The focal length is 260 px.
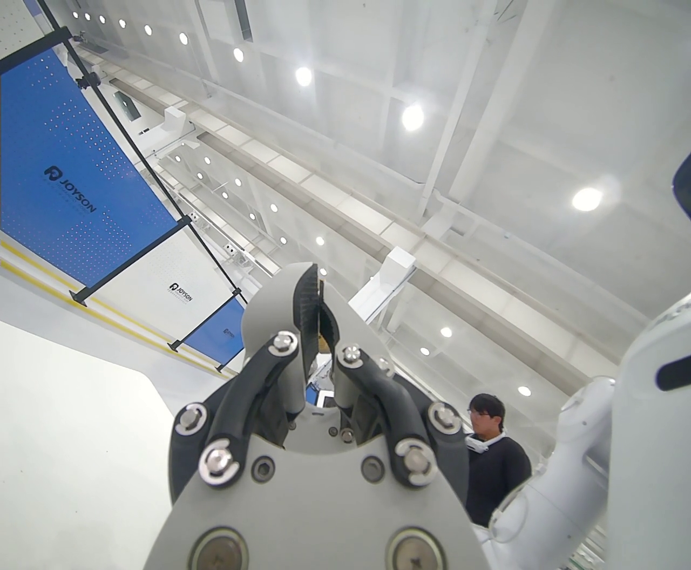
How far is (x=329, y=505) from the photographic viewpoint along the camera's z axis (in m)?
0.060

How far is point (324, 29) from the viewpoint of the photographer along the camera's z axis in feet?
12.707

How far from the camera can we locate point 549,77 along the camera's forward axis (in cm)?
258.0

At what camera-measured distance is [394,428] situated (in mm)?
76

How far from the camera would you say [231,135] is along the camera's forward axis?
6572mm

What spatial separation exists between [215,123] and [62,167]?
665.6cm

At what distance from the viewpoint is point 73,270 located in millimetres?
1762

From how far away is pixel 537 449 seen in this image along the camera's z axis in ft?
18.291

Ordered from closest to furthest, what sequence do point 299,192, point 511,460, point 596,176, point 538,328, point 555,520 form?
point 555,520, point 511,460, point 596,176, point 538,328, point 299,192

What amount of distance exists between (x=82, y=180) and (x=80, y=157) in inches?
5.69

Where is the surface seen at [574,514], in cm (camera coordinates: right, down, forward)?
(34.5, 31.4, 31.3)

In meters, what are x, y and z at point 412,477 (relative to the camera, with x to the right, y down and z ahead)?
(0.022, 0.049, 0.064)

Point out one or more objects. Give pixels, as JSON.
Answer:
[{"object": "key", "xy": [323, 345]}]

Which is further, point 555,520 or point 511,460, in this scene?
point 511,460

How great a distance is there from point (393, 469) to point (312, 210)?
634.4 cm

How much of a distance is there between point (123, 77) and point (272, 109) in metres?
5.582

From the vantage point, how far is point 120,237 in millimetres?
1836

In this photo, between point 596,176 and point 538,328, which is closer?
point 596,176
